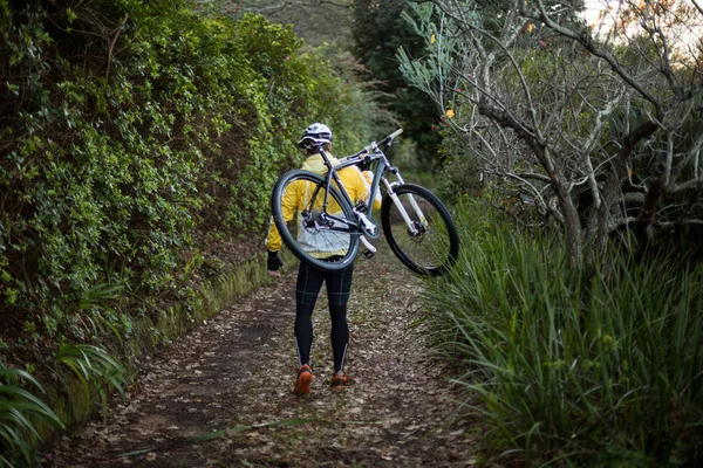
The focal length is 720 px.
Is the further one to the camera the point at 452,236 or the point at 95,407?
the point at 452,236

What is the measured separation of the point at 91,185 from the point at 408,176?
24.4 m

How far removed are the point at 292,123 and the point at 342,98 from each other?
15.5 ft

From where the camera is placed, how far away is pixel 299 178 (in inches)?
219

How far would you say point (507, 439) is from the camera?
3.82 m

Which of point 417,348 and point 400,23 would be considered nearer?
point 417,348

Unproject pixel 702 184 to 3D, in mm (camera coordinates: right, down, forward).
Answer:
(2429, -345, 5000)

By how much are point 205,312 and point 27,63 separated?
4.05m

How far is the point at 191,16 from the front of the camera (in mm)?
7500

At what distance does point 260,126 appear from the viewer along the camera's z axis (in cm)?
1002

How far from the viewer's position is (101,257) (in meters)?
5.52

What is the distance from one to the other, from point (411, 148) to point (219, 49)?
25.6m

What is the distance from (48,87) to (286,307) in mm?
5034

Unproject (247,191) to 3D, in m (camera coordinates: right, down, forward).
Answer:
(-1.46, -0.60, 10.16)

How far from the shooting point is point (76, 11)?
495 centimetres

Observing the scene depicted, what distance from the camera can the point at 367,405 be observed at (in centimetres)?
546

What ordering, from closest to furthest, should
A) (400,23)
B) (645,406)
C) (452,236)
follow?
(645,406)
(452,236)
(400,23)

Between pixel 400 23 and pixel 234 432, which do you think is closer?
pixel 234 432

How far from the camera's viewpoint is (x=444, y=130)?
1148cm

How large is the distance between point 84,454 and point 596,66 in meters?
5.14

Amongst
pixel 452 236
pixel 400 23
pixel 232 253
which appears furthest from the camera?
pixel 400 23

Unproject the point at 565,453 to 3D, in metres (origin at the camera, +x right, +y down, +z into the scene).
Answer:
(1.06, 1.09, 3.57)

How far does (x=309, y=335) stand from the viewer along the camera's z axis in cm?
568
